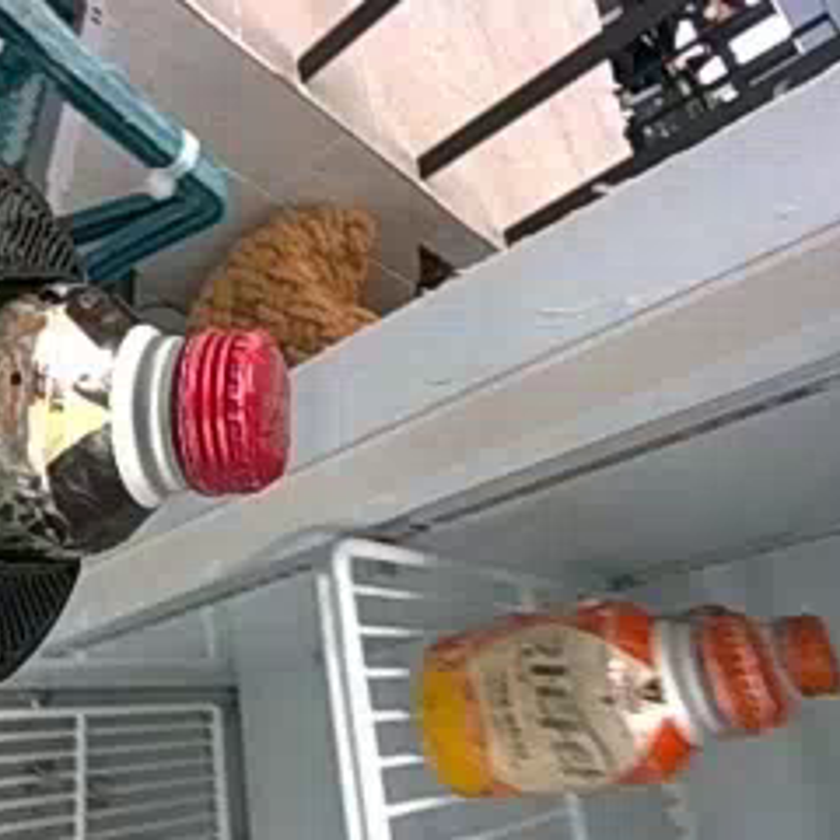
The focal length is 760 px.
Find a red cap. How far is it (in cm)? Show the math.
Location: (232, 369)
Edge pixels: (232, 334), (232, 491)
Span in pixels = 491 - 334 = 157 px
Physical span: about 2.8 cm
Distance from the camera = focal length * physical span / span in pixels = 760 * 2.8 / 157 = 13.6 cm
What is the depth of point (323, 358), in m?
0.285
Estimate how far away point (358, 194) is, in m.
1.254
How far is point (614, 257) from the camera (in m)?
0.213
